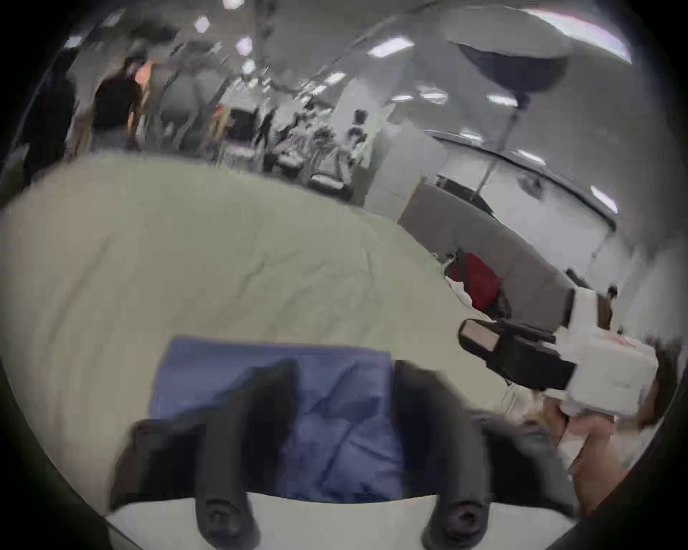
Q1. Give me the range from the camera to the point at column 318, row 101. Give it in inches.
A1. 106.0 in

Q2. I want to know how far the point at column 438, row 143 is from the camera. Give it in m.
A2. 2.646 m

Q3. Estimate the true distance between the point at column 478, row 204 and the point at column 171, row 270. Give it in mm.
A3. 4569 mm

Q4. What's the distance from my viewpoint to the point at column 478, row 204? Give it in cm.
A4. 339.6 cm

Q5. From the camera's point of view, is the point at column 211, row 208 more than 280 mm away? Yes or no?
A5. Yes

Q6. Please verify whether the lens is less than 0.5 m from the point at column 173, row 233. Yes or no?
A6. Yes

